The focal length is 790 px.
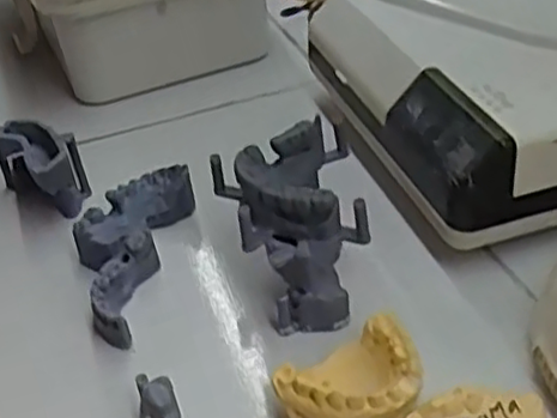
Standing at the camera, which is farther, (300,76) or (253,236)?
(300,76)

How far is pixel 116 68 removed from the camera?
0.542 metres

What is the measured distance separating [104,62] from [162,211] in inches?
6.76

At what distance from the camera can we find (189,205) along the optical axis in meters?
0.416

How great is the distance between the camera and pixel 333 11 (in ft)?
1.491

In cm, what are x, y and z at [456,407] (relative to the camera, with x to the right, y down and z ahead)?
(6.4, 7.1, 28.9)

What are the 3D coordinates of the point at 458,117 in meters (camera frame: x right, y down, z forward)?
(0.080, -0.040, 0.355)

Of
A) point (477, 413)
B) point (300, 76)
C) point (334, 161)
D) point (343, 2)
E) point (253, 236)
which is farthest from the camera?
point (300, 76)

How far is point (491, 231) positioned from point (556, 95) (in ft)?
0.217

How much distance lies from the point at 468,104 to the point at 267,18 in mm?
232

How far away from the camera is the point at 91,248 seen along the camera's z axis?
38.2 cm

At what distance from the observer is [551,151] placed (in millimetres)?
334

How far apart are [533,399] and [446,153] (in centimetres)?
11.1

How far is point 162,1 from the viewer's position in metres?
0.489

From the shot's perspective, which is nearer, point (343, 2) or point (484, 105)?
point (484, 105)

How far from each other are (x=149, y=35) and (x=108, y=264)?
203mm

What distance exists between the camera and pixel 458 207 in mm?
341

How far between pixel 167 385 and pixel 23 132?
187mm

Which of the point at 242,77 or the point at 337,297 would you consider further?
the point at 242,77

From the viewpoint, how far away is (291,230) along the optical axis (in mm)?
328

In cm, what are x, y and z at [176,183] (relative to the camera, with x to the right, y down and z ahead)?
(-5.3, -1.3, 41.2)

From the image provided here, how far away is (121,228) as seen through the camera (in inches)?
15.52

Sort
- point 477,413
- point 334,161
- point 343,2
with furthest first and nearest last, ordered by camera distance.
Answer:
point 343,2 → point 334,161 → point 477,413
